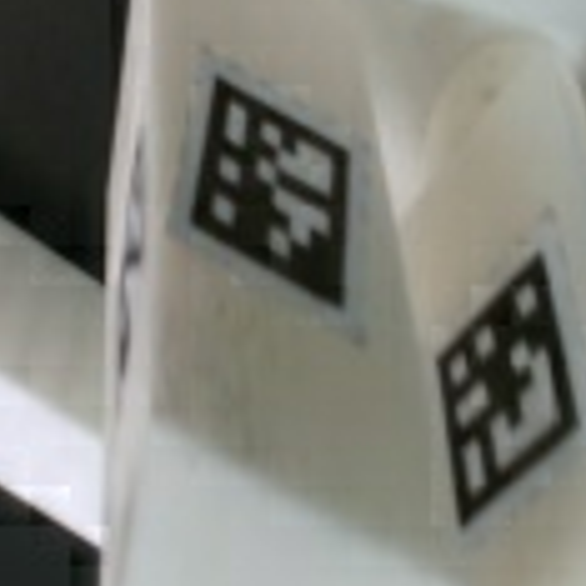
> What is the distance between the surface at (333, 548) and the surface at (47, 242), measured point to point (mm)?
135 mm
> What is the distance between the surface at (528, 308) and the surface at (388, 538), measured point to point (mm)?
53 mm
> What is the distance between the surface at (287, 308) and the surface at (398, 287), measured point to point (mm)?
17 mm
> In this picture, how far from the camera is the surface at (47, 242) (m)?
0.201 m
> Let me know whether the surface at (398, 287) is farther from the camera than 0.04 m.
Yep
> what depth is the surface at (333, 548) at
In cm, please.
8.6 cm
